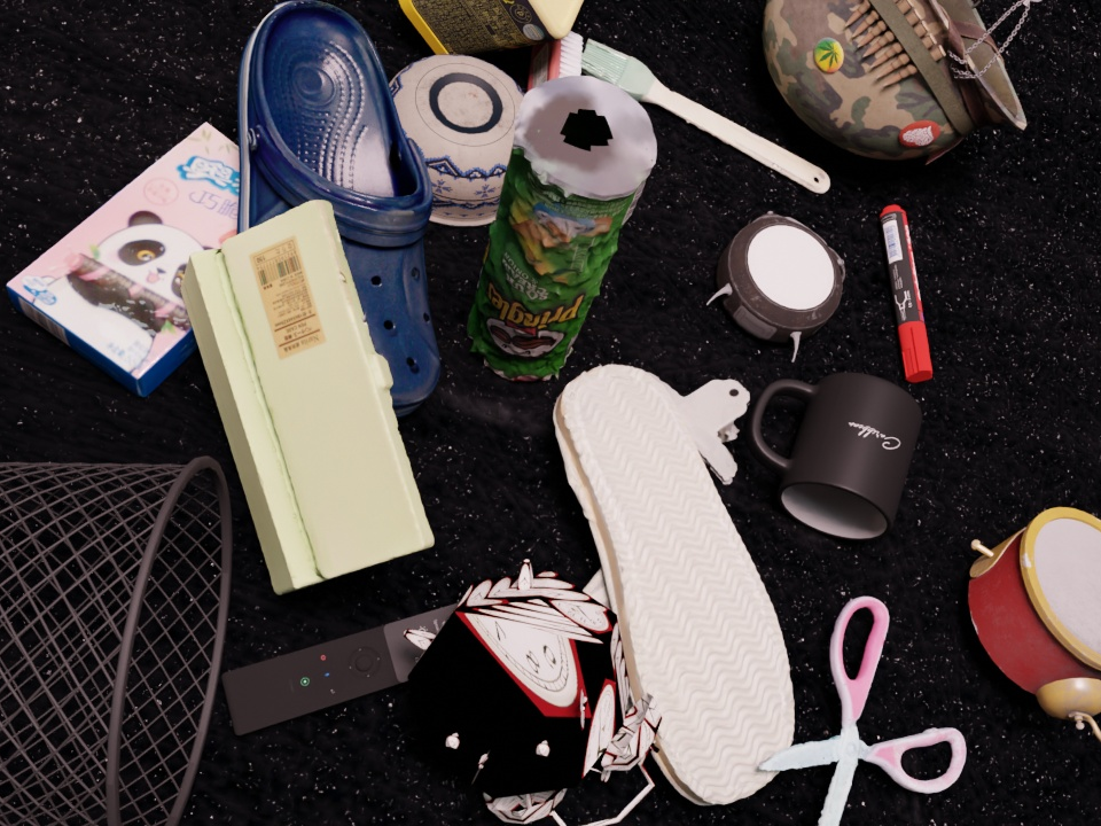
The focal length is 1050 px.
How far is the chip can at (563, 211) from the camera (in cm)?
60.2
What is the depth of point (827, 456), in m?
0.669
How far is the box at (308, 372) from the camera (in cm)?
55.3
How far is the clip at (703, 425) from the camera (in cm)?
70.5
